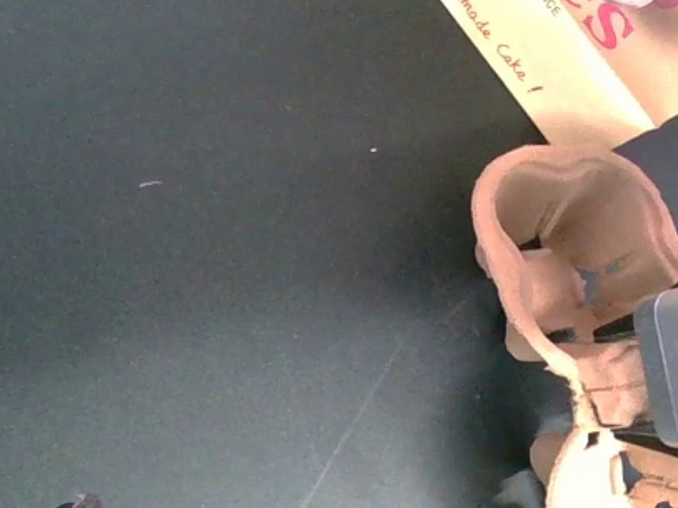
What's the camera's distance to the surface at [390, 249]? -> Roughly 290 mm
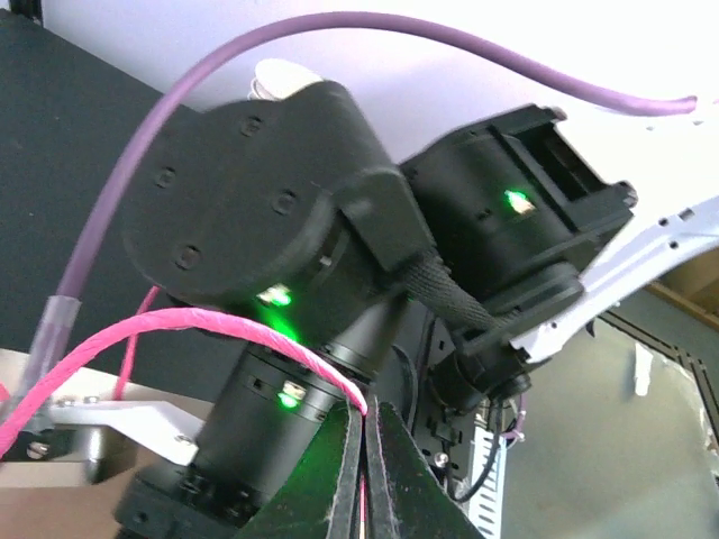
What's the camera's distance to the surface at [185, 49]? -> Roughly 666 mm
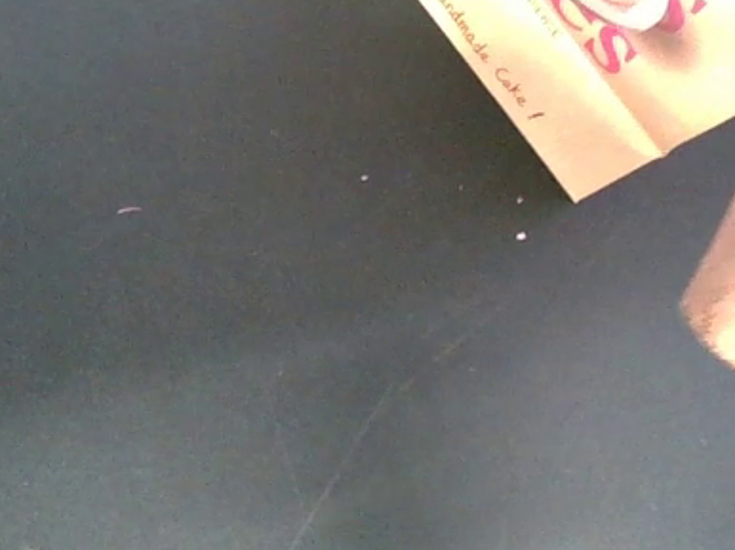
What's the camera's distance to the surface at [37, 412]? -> Roughly 245 mm
